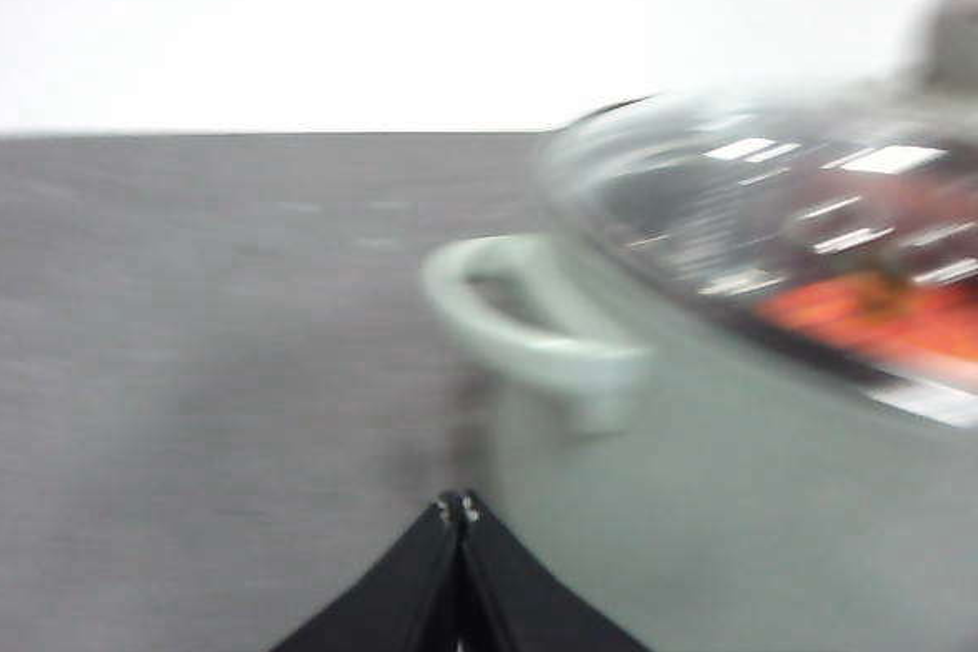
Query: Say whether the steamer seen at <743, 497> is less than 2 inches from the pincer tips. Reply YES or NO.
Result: NO.
